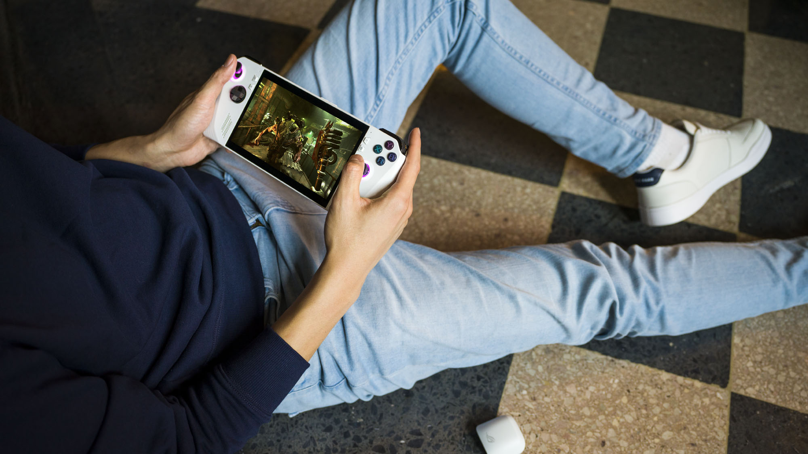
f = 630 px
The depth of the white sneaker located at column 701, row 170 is 1.073m.
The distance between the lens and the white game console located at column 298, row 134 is 0.856m.
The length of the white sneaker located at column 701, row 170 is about 0.265m.
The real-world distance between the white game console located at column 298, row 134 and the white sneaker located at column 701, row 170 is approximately 0.686m.
